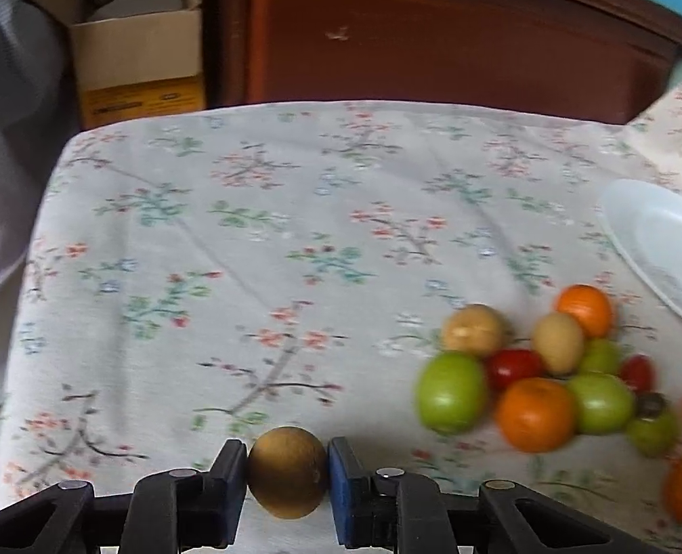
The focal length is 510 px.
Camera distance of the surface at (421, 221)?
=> About 30.4 cm
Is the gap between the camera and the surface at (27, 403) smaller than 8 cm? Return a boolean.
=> False
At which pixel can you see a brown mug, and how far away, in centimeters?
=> No brown mug in view, so I can't say.
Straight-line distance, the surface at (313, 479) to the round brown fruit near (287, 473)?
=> About 0.7 cm
